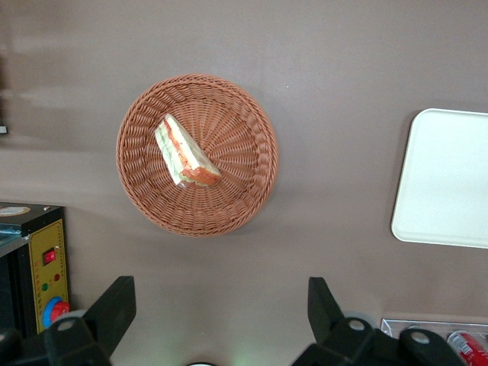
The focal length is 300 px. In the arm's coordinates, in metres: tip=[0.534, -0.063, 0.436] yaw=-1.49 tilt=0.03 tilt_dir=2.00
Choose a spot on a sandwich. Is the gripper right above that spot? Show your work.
Sandwich: at (185, 156)
Going straight down, the gripper lands at: (245, 175)
Offset right in the image ≈ -0.093 m
Offset up in the image ≈ 0.046 m
Image right, in the arm's axes = (cos(yaw), sin(yaw)) = (cos(-1.49), sin(-1.49)) = (0.081, -0.997)
Image up, in the arm's axes = (-sin(yaw), cos(yaw)) = (0.997, 0.081)
Move = offset right * image right + offset up * image up = -0.093 * (0.081, -0.997) + 0.046 * (0.997, 0.081) = (0.038, 0.096) m
Target = tip + move = (0.534, -0.063) + (0.038, 0.096) = (0.572, 0.033) m
Length of the move = sqrt(0.038^2 + 0.096^2) = 0.103 m
Lined up (within 0.02 m)? 0.103 >= 0.02, so no
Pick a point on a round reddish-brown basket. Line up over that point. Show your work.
Round reddish-brown basket: at (237, 129)
Going straight down, the gripper lands at: (245, 175)
Offset right in the image ≈ -0.014 m
Offset up in the image ≈ 0.088 m
Image right, in the arm's axes = (cos(yaw), sin(yaw)) = (cos(-1.49), sin(-1.49)) = (0.081, -0.997)
Image up, in the arm's axes = (-sin(yaw), cos(yaw)) = (0.997, 0.081)
Move = offset right * image right + offset up * image up = -0.014 * (0.081, -0.997) + 0.088 * (0.997, 0.081) = (0.087, 0.021) m
Target = tip + move = (0.534, -0.063) + (0.087, 0.021) = (0.621, -0.042) m
Length of the move = sqrt(0.087^2 + 0.021^2) = 0.089 m
Lined up before the move (within 0.02 m)? 0.089 >= 0.02, so no
